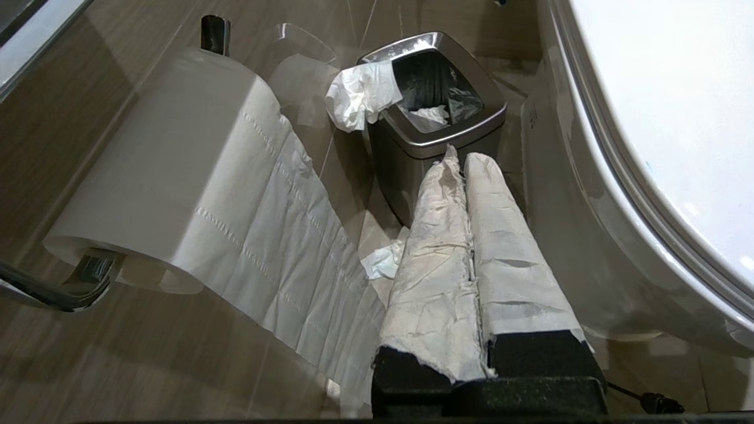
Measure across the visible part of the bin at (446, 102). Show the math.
True span ~ 21.0 cm
Endpoints: (371, 149), (490, 76)
Span in the image = sqrt((490 - 371)**2 + (149 - 76)**2) = 140 px
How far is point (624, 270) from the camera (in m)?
0.432
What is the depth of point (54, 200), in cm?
20.6
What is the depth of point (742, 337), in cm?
33.2
